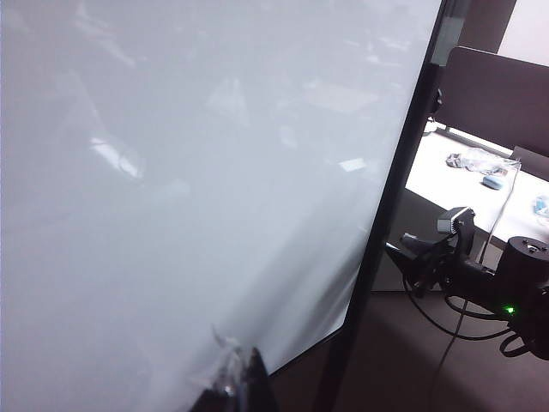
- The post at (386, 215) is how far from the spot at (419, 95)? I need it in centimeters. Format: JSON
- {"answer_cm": 19.4}
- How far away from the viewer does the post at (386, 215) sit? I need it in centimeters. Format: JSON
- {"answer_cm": 63.4}
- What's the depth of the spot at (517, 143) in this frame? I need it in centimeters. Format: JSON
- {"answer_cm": 173.8}
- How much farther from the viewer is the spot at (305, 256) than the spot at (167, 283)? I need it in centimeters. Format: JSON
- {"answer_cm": 15.7}
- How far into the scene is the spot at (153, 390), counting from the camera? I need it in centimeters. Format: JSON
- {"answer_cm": 44.3}
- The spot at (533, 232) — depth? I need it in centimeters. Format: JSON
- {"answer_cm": 106.5}
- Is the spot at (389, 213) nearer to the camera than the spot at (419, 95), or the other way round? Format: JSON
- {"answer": "spot at (419, 95)"}
